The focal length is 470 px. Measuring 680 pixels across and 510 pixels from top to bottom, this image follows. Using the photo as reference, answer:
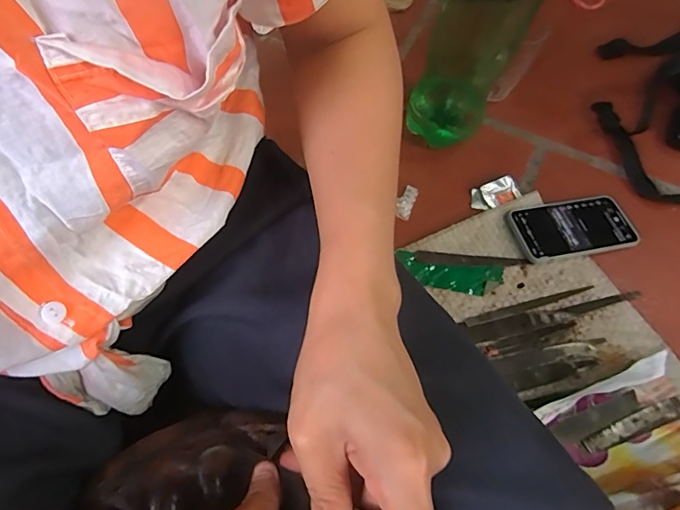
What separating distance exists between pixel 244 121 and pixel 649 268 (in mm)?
593

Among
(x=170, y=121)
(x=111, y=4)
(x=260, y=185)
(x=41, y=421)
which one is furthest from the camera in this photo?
(x=260, y=185)

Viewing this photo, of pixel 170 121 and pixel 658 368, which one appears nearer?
pixel 170 121

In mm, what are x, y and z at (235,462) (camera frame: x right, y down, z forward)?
(-64, 124, 283)

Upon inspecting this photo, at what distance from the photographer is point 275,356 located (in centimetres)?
29.3

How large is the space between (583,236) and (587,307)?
94 mm

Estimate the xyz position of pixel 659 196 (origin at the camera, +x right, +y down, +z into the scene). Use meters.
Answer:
(0.427, -0.080, 0.652)

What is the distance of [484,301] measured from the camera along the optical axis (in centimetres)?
56.6

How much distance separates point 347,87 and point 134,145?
138 millimetres

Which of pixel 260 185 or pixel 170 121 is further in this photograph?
pixel 260 185

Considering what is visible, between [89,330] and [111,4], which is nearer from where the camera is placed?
[111,4]

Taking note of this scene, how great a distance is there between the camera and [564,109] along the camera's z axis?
0.74 m

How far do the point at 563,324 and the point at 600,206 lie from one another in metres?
0.19

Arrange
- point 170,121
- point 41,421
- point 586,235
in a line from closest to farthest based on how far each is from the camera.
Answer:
point 170,121 → point 41,421 → point 586,235

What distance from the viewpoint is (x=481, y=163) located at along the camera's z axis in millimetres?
665

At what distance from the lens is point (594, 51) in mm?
802

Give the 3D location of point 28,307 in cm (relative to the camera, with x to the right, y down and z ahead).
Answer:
(-15.6, 2.6, 22.5)

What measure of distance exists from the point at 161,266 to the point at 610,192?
2.034ft

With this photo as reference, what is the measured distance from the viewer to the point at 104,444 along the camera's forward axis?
29.4 cm

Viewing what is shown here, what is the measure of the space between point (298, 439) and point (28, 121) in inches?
6.81

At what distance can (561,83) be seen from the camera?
769 millimetres

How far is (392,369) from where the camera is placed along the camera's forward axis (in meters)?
0.22

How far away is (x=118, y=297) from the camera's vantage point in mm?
248
